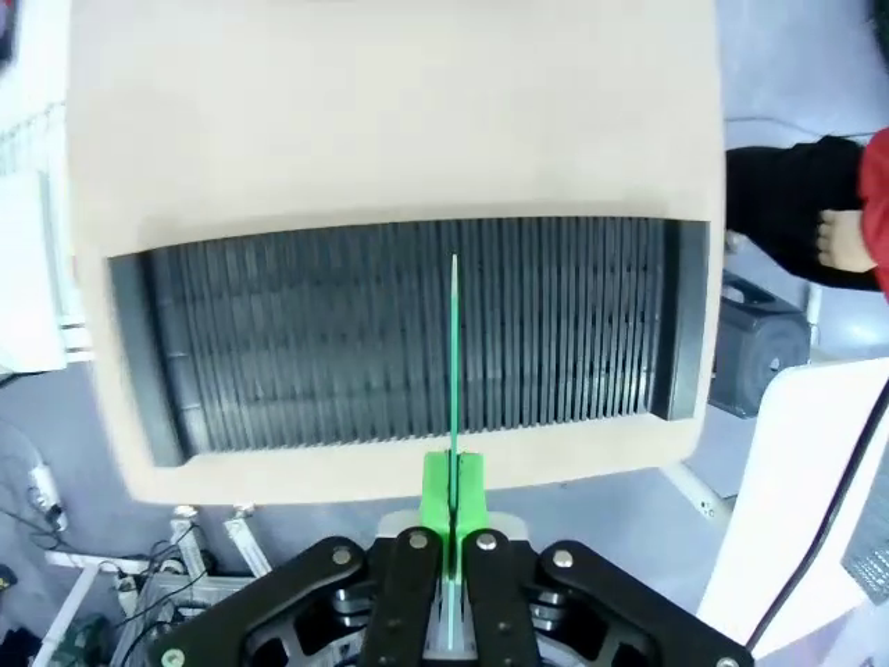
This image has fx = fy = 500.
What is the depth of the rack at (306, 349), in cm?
41.0
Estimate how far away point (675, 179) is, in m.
0.399
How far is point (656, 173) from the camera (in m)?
0.395
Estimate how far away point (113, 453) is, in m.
1.321
